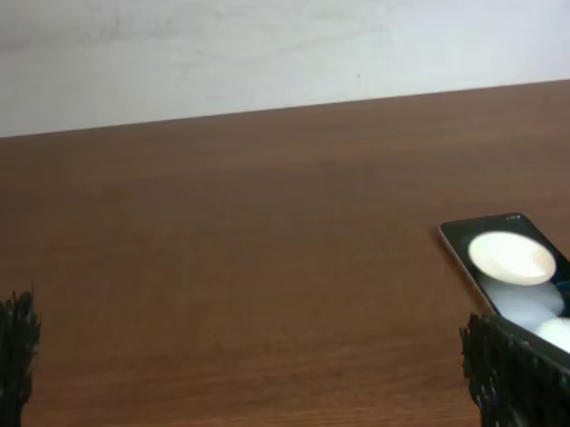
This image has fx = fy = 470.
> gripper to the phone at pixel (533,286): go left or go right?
right
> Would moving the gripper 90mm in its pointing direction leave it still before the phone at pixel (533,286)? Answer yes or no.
Yes
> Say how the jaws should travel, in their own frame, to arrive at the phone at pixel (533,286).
185mm to the right; 134mm down; 174mm forward
